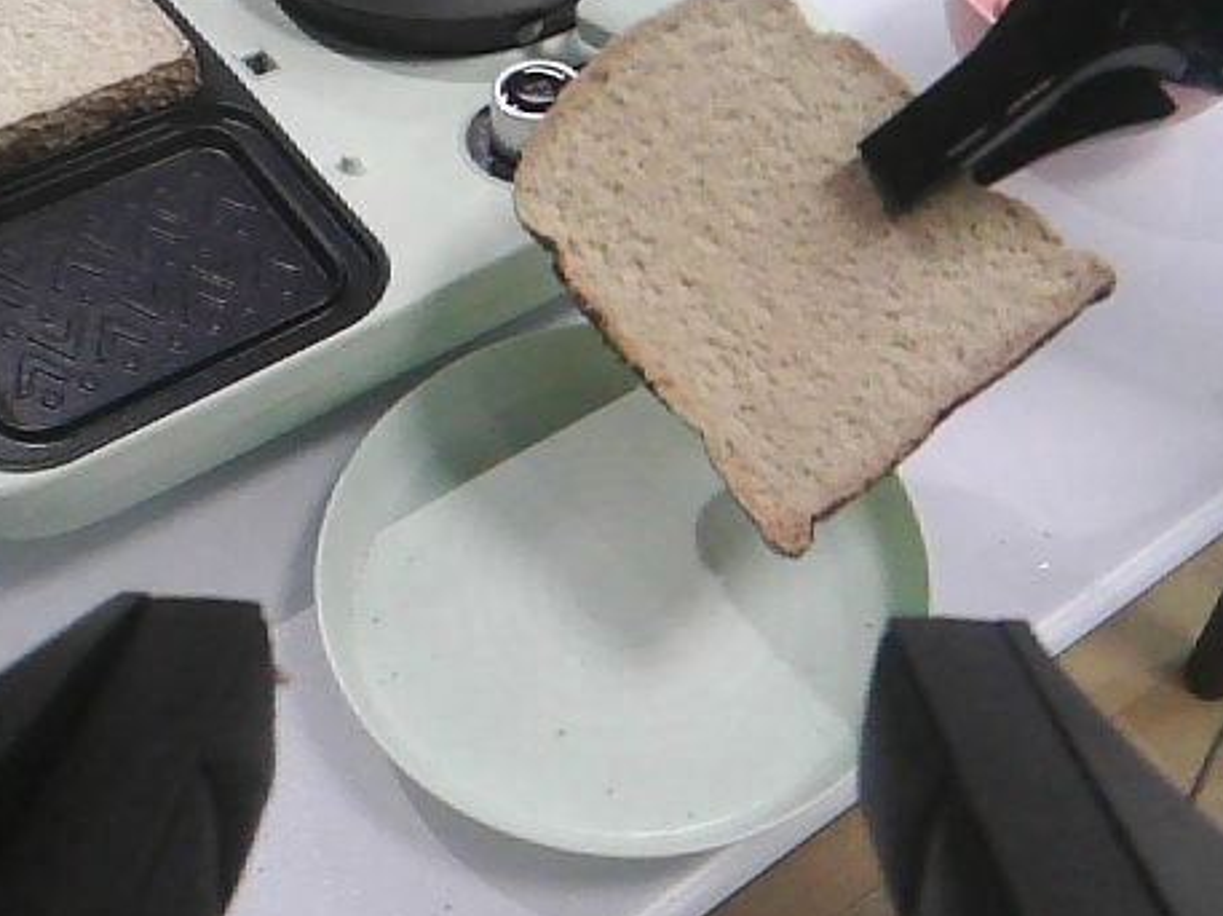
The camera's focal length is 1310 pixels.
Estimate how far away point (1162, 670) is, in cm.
127.2
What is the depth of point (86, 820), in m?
0.084
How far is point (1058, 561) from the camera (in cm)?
42.0
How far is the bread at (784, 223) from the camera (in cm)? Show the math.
True span ≈ 13.6 cm
Endpoints: (624, 35), (945, 413)
Span in pixels = √((945 − 624)² + (413 − 35)²) = 496 px
Distance from the camera = focal length × true span ÷ span in pixels = 1310 × 13.6 ÷ 496 = 35.9 cm
